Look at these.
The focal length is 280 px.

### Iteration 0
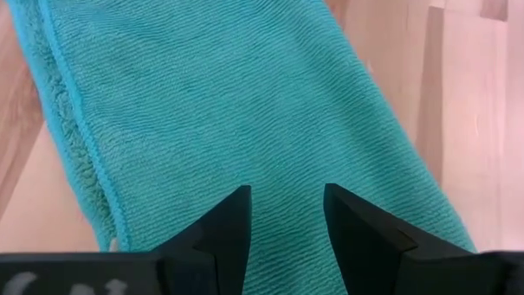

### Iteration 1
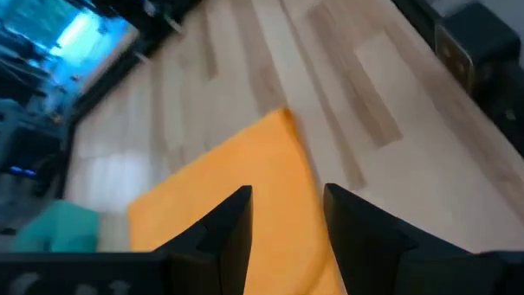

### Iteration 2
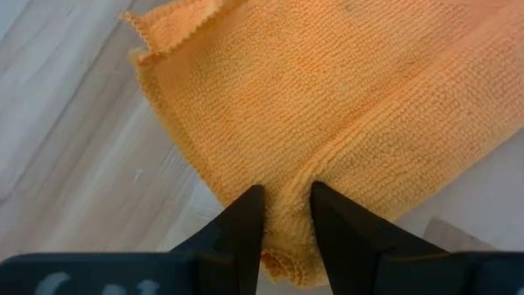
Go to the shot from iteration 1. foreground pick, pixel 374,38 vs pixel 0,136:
Pixel 374,38.
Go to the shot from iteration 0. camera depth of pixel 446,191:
5.2 inches.
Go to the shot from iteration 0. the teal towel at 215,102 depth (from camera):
5.2 inches.
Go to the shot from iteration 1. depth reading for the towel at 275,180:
11.6 inches.
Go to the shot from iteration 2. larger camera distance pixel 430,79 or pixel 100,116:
Pixel 100,116.
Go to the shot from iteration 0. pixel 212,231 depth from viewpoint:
2.6 inches.
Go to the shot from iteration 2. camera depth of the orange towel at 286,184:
4.2 inches.
